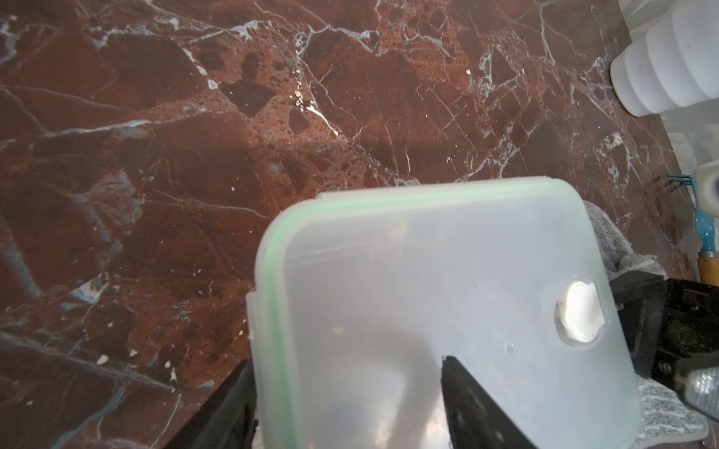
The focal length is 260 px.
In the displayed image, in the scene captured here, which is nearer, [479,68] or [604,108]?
[479,68]

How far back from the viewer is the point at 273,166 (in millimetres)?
164

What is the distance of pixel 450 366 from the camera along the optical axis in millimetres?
90

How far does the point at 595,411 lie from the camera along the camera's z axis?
13.3 centimetres

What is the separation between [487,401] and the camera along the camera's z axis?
0.073 meters

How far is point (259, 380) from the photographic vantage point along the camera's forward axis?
9.3 cm

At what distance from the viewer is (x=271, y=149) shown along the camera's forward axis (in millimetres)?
165

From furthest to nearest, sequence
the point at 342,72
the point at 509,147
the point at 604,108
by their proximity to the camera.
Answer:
the point at 604,108 > the point at 509,147 > the point at 342,72

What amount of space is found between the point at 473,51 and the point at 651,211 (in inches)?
13.28

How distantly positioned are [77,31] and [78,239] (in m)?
0.105

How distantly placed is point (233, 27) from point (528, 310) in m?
0.231

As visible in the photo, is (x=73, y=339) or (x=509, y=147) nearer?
(x=73, y=339)

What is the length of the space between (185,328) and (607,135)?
50.7cm

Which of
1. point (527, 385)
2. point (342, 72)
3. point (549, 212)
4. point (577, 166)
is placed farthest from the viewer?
point (577, 166)

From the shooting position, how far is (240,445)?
3.13 inches

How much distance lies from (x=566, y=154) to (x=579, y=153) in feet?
0.087

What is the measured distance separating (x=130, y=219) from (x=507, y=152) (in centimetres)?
30.3

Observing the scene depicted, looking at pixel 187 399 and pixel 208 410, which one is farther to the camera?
pixel 187 399

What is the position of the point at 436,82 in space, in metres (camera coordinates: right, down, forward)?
(0.069, -0.121, 0.241)

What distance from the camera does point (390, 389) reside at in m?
0.094

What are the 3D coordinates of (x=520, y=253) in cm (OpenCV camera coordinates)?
(7.8, 1.3, 13.2)

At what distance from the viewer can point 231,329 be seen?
13.8 cm

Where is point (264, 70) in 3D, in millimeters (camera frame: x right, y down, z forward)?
(-64, -96, 173)
